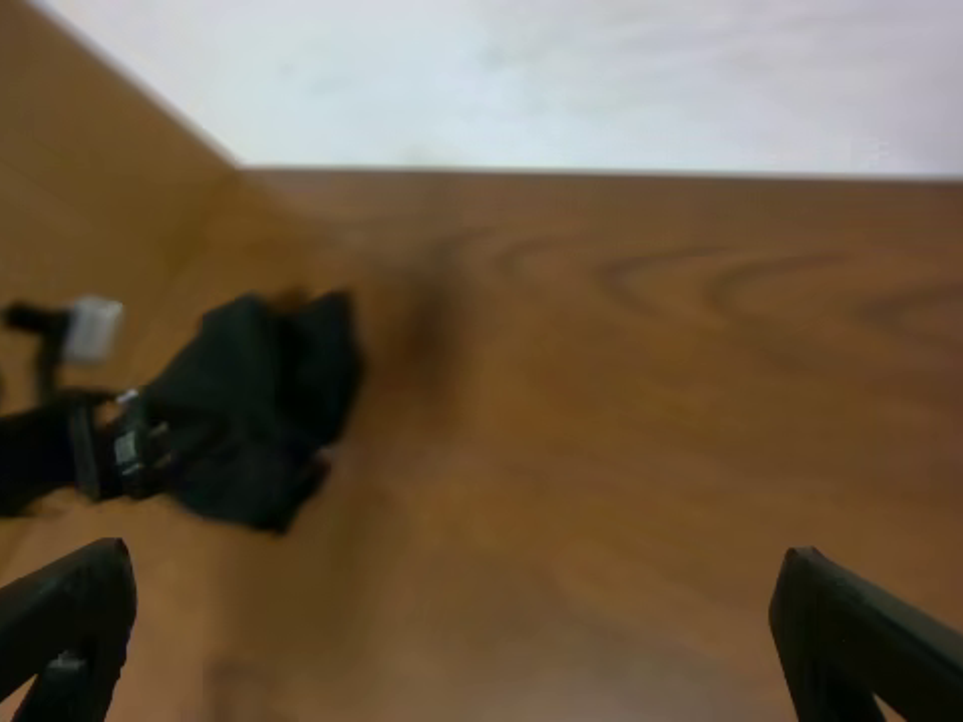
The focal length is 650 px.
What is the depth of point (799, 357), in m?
0.43
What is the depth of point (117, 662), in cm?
9.3
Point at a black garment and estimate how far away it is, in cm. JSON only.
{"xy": [265, 372], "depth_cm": 67.3}
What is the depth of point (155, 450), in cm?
41.6
